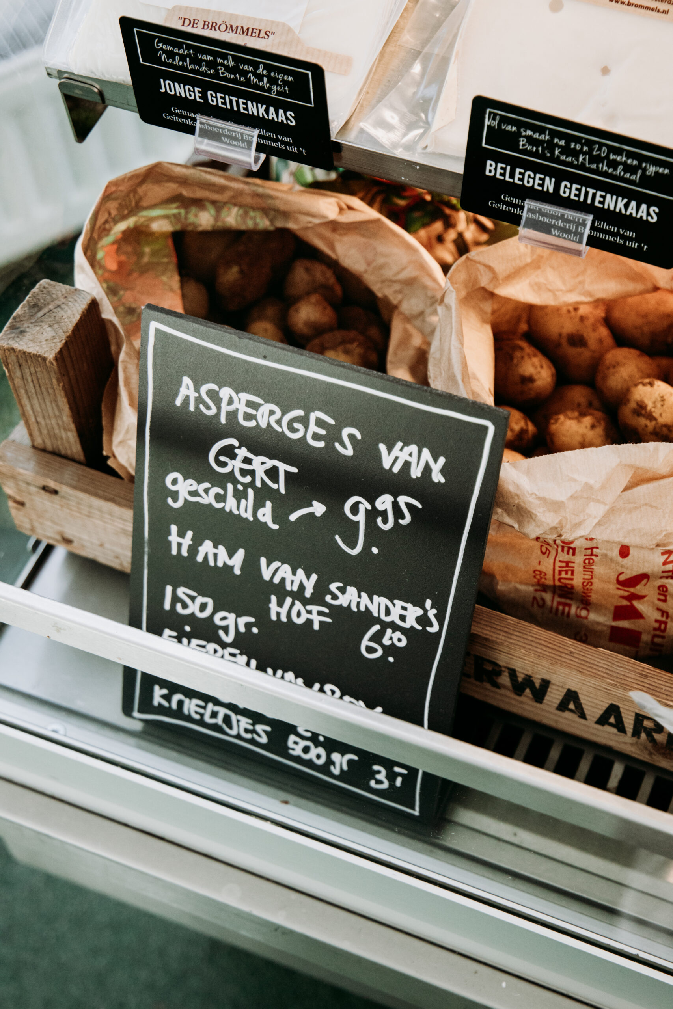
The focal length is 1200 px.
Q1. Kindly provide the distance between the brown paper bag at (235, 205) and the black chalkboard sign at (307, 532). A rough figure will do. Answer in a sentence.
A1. The vector from the brown paper bag at (235, 205) to the black chalkboard sign at (307, 532) has a length of 26 centimetres.

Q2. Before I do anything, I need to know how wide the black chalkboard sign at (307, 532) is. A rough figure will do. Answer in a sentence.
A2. The black chalkboard sign at (307, 532) has a width of 23 centimetres.

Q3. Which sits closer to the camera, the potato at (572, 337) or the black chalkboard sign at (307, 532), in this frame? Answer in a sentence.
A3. Of the potato at (572, 337) and the black chalkboard sign at (307, 532), the lower depth value goes to the black chalkboard sign.

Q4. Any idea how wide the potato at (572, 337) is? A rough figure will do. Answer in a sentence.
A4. The real-world width of the potato at (572, 337) is close to 5 centimetres.

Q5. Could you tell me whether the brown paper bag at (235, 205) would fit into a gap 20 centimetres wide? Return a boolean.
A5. false

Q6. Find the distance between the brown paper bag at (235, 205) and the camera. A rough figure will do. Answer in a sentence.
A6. The z-distance from the camera to the brown paper bag at (235, 205) is 81 centimetres.

